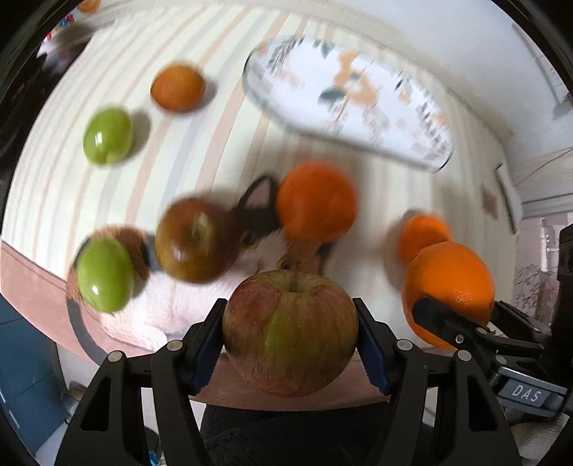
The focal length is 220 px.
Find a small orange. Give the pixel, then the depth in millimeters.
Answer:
(177,88), 136 millimeters

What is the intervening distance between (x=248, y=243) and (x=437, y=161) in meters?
0.257

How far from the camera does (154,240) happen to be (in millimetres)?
169

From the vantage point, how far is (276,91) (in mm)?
196

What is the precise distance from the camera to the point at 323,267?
19.8 centimetres

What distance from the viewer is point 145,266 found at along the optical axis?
0.542 feet

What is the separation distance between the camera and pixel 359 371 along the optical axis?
0.631ft

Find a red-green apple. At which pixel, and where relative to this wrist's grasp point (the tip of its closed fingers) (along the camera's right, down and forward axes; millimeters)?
(290, 332), offset (1, -1, -52)

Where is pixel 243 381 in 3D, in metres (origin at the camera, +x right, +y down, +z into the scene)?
(-0.041, 0.128, 0.172)

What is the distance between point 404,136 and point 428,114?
0.078m

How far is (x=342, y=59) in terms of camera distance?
0.715 ft

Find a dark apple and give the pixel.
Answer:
(192, 240)

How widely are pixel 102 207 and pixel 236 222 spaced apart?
0.472 feet

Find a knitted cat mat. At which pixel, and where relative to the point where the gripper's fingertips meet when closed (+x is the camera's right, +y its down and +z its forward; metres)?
(265, 229), offset (-0.019, -0.046, 0.059)

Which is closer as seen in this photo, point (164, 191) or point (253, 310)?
point (253, 310)

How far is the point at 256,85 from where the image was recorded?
18.3cm

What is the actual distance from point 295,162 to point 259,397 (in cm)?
23.1

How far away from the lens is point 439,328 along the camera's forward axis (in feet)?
0.329

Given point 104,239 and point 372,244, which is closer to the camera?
point 104,239

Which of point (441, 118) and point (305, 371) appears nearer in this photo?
point (305, 371)

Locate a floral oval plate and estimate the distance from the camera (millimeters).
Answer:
(351, 104), 215 millimeters

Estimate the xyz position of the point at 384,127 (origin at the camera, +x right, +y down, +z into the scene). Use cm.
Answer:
(11.7, -14.0, 22.2)
